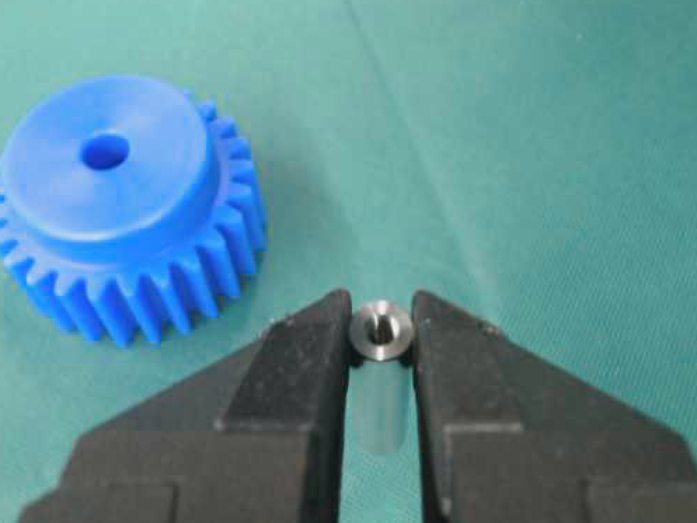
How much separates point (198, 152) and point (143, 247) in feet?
0.102

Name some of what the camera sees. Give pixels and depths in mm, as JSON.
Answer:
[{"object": "small silvery shaft", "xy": [382, 331], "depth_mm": 144}]

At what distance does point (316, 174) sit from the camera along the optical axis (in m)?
0.307

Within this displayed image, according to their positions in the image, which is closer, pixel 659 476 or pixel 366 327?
pixel 659 476

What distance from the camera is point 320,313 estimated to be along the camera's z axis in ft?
0.445

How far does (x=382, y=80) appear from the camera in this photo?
32.8 centimetres

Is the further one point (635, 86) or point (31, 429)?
point (635, 86)

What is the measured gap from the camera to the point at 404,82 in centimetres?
32.7

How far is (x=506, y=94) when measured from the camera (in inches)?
12.66

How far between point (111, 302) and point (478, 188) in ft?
0.403

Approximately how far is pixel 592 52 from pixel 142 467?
283mm

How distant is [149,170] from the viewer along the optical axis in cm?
25.6

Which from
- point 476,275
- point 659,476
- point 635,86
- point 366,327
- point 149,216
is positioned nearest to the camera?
point 659,476

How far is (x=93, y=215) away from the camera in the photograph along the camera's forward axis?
0.249 meters

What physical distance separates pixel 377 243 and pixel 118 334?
0.084 m

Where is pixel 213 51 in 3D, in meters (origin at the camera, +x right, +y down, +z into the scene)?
(-0.050, -0.078, 0.340)

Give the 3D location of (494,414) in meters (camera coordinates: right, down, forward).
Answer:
(0.016, 0.017, 0.100)

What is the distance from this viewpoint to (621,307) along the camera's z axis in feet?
0.897
